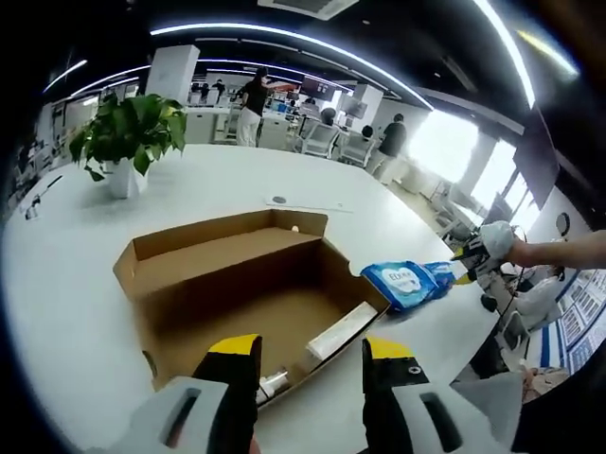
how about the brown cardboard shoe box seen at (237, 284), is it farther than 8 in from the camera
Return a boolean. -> True
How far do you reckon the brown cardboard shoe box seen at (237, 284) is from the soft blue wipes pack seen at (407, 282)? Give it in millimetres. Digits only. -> 330
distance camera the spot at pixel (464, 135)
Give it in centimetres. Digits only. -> 291.0
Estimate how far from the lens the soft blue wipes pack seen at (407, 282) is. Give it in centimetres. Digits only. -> 38.2
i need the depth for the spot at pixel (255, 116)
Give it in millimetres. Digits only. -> 2103
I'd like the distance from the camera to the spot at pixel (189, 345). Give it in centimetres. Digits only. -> 20.4
